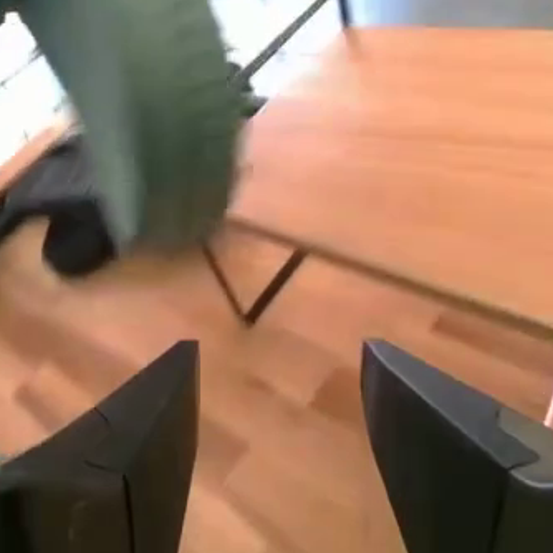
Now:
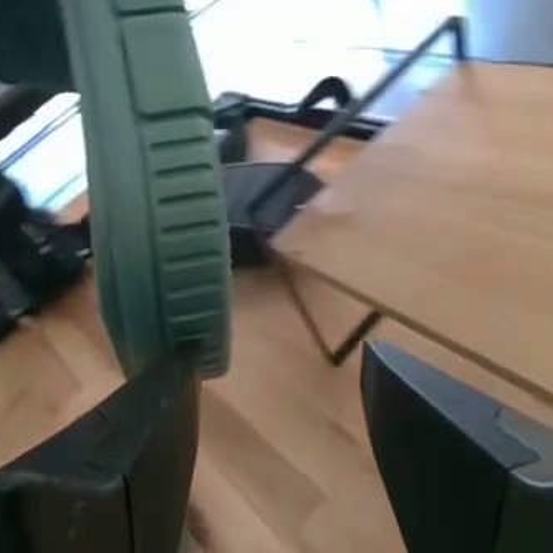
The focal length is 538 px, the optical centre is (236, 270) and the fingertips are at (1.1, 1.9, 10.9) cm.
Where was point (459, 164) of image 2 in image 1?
[351, 114]
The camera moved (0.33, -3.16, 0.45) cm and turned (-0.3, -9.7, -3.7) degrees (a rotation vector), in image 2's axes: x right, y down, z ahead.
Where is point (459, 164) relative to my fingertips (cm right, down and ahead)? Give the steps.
Match in image 1: (351, 114)
Lens distortion: small
Corrected for the turn = (351, 114) rotated by (0.3, 9.7, 3.7) degrees = (462, 114)
Disparity in y = 114 - 164 = -50 px
Pixels from centre = 114 - 270 = -156 px
Depth = (focal length * move down - pixels from centre * move ahead) / disparity = (538 * (-3.16) - (-156) * 0.45) / (-50) = (-1700.08 - (-70.2)) / (-50) = -1629.88 / (-50) = 32.6 cm
Right of the camera = (x - centre x) * depth / focal length = (459 - 236) * 32.6 / 538 = 13.5 cm
Down from the camera = (y - centre y) * depth / focal length = (164 - 270) * 32.6 / 538 = -6.4 cm
From the fingertips = (right, down, depth) - fingertips = (13.5, -6.4, 32.6) - (1.1, 1.9, 10.9) = (12.4, -8.3, 21.7) cm
Between the fingers? no
